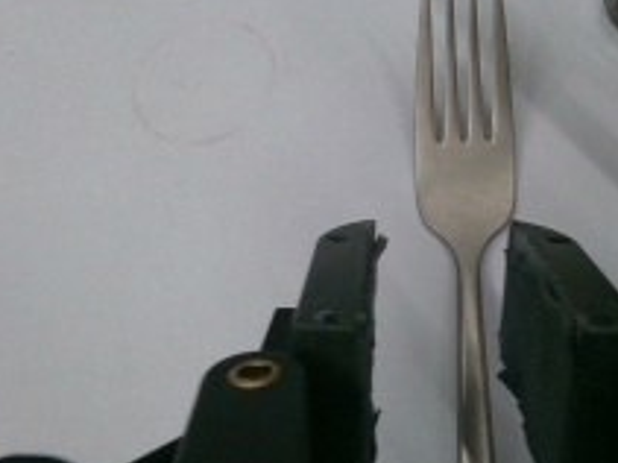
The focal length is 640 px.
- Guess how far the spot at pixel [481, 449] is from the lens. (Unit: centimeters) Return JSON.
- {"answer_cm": 12.5}
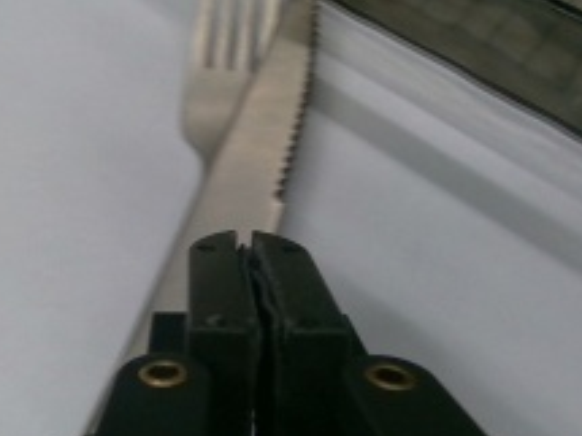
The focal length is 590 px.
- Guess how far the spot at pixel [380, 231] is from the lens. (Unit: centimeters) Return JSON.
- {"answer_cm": 14.4}
